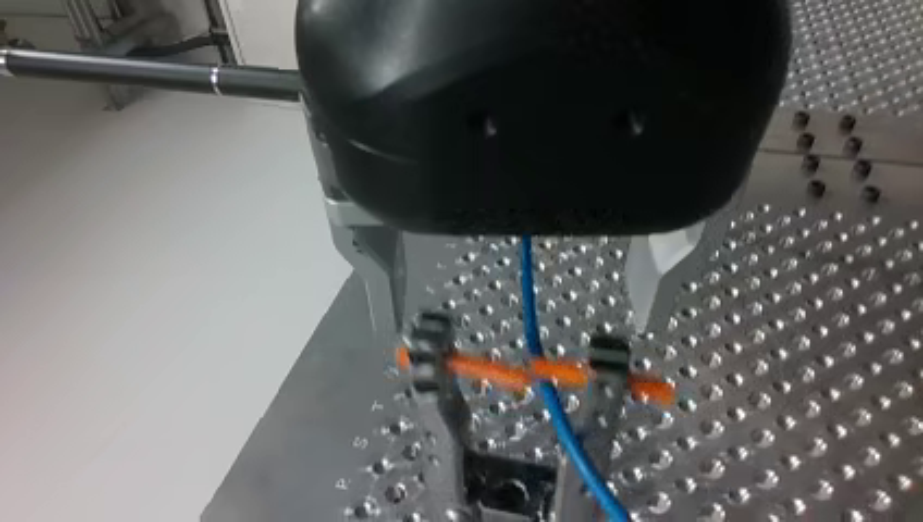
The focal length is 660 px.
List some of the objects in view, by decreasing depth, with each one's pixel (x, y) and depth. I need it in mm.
1. metal plate: [850, 55], 549 mm
2. black screw: [810, 162], 425 mm
3. black screw: [871, 194], 394 mm
4. metal plate: [793, 359], 305 mm

